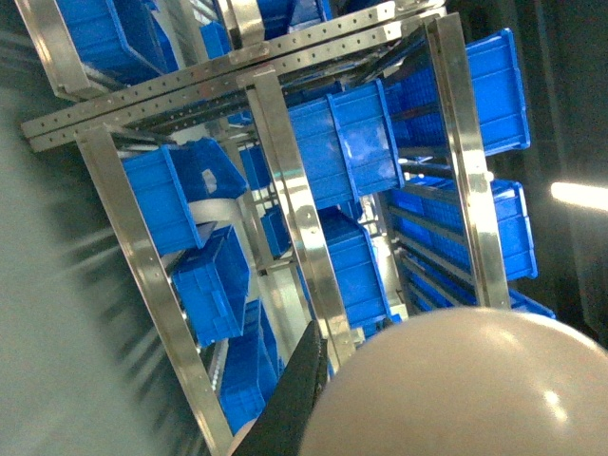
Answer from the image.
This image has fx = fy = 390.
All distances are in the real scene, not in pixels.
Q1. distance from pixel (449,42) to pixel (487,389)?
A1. 4.3 ft

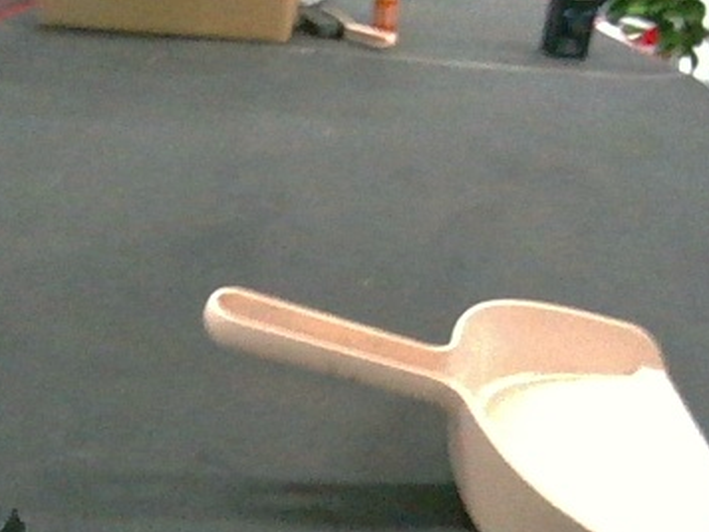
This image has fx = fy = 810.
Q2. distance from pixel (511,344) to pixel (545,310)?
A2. 0.1 ft

